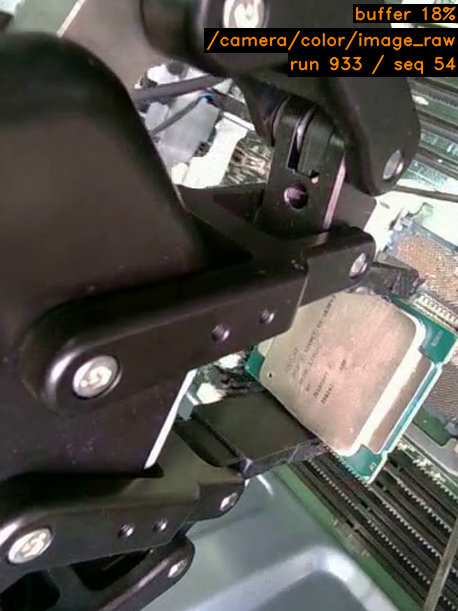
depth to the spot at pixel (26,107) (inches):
2.1
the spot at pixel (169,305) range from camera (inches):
2.9
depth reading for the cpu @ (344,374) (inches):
5.6
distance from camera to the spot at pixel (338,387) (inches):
5.6
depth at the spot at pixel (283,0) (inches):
2.6
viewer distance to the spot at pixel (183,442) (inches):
4.9
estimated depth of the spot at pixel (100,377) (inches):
2.7
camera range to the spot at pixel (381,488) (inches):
7.1
